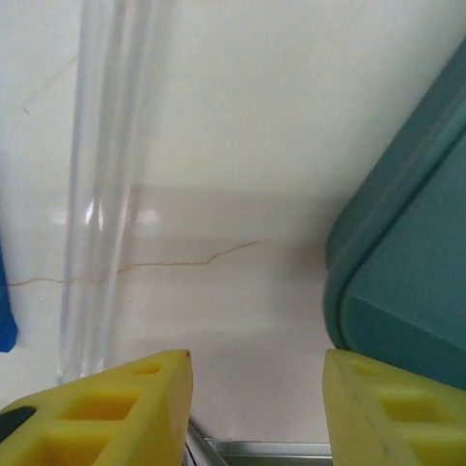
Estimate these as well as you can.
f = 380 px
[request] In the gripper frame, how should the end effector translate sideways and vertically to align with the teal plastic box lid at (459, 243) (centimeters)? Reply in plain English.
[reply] The sideways and vertical offset from the gripper's axis to the teal plastic box lid at (459, 243) is 5.5 cm to the right and 2.3 cm up.
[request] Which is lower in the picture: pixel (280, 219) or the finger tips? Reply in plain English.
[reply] The finger tips are lower in the picture.
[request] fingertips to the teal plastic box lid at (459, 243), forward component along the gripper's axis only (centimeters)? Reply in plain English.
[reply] Counting only the direction the gripper points, the teal plastic box lid at (459, 243) is ahead of the jaw tips by 2.4 cm.
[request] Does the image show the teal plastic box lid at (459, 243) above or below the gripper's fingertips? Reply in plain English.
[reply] In the image, the teal plastic box lid at (459, 243) is above the gripper's fingertips.
